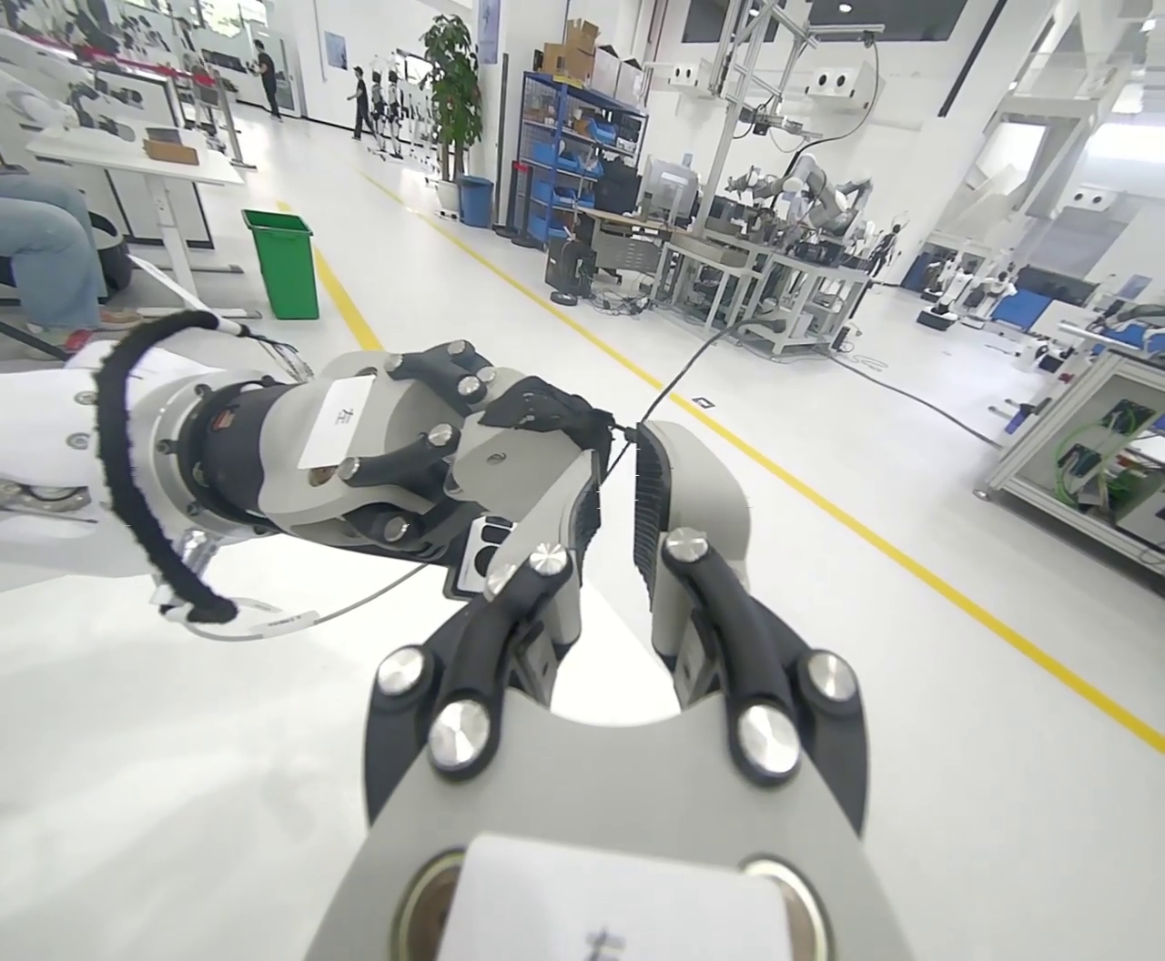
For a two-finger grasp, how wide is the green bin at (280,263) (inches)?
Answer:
roughly 10.3 inches
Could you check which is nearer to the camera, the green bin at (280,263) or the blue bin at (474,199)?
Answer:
the green bin
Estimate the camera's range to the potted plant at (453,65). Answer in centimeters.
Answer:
roughly 441.1 centimeters
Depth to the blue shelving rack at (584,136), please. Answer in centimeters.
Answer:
roughly 429.8 centimeters
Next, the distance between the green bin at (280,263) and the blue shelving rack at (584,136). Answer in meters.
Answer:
roughly 3.521 meters
